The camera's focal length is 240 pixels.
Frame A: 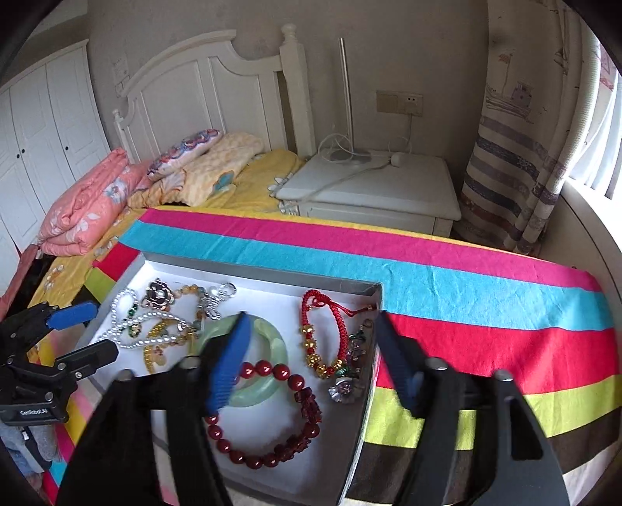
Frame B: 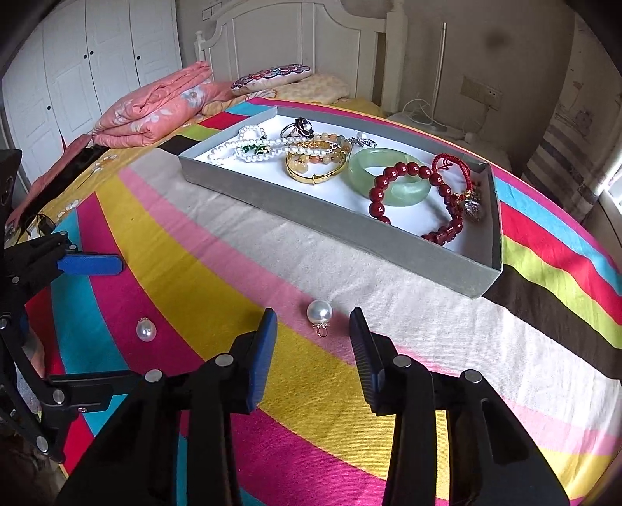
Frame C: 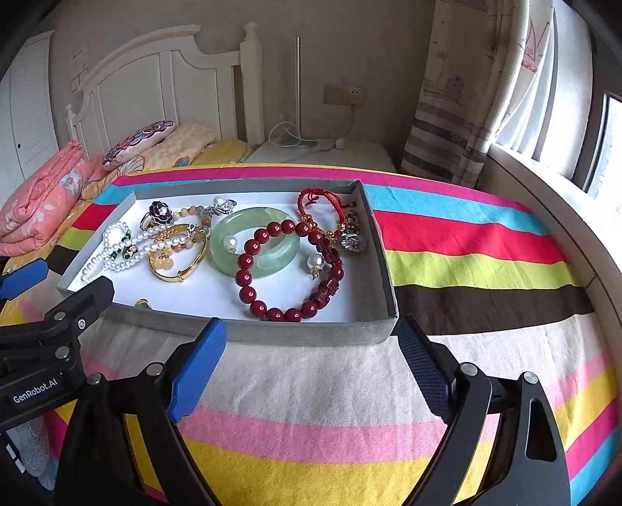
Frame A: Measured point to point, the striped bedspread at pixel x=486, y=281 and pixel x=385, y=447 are 18.7 cm apart.
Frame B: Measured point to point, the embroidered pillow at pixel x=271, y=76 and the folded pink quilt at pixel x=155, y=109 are 52.6 cm apart.
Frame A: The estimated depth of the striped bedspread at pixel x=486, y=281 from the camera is 20.1 cm.
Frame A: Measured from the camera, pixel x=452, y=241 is 24.9 cm away.
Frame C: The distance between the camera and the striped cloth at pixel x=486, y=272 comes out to 19.1 cm.
